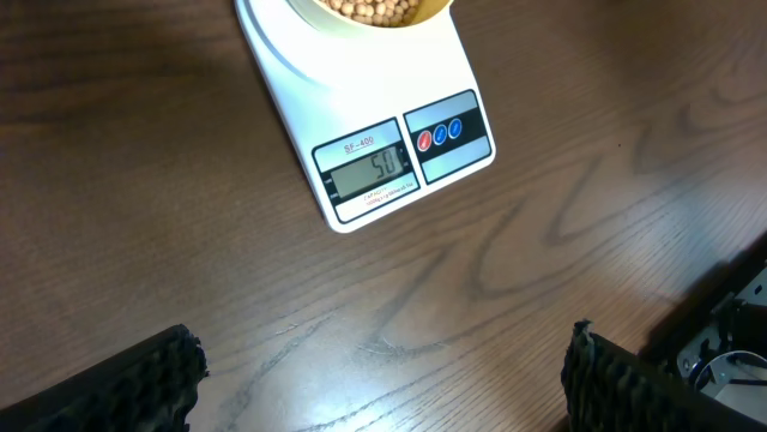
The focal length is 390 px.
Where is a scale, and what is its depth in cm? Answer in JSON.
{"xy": [376, 96], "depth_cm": 27.1}
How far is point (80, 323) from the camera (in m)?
0.220
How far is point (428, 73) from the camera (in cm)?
28.8
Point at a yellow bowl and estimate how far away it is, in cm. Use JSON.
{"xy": [326, 19], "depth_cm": 21.0}
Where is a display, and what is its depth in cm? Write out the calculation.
Pixel: (376, 168)
Endpoints: (335, 184), (398, 159)
Span in the image = sqrt((398 - 335)**2 + (184 - 159)**2) = 68 px
Actual span ~ 4.9 cm
Distance = focal length * actual span / span in the image = 390 * 4.9 / 68 = 28.1 cm
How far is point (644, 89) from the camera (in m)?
0.416
